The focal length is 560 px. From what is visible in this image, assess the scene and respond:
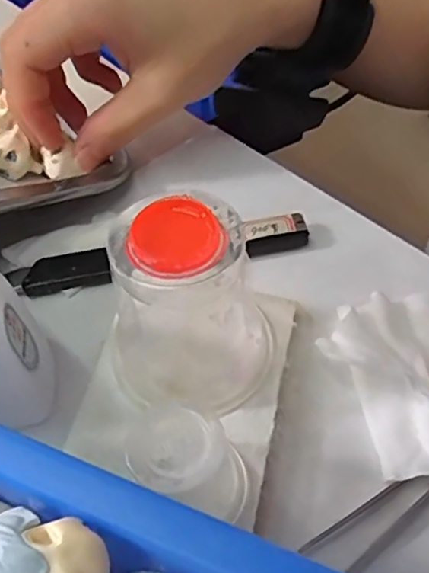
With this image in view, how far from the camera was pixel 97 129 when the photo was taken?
0.846ft

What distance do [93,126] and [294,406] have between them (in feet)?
0.500

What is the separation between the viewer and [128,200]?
0.276 m

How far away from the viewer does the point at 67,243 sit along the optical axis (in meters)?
0.250

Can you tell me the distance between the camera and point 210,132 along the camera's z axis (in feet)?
1.010

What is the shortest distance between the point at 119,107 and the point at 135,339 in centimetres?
11.0

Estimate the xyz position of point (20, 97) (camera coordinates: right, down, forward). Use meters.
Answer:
(-0.081, -0.078, 0.245)

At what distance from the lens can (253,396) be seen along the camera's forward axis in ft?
0.639

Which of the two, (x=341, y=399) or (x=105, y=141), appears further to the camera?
(x=105, y=141)

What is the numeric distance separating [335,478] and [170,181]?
16.8cm

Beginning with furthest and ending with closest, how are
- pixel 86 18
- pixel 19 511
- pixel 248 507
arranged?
pixel 86 18 > pixel 248 507 > pixel 19 511

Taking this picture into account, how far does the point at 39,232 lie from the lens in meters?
0.255

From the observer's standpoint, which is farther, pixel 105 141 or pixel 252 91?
pixel 252 91

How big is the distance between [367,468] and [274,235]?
4.18 inches

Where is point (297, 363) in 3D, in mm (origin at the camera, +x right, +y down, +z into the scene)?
(32, 30, 211)

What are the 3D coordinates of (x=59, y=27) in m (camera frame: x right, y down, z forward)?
(-0.060, -0.100, 0.230)

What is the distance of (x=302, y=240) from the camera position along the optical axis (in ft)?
0.807

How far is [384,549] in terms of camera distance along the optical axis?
0.553 ft

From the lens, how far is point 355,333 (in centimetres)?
20.3

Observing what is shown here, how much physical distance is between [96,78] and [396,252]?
0.169 meters

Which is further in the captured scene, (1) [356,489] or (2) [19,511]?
(1) [356,489]

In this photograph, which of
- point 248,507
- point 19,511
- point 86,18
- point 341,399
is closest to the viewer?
point 19,511

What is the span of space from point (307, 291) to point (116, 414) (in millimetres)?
95
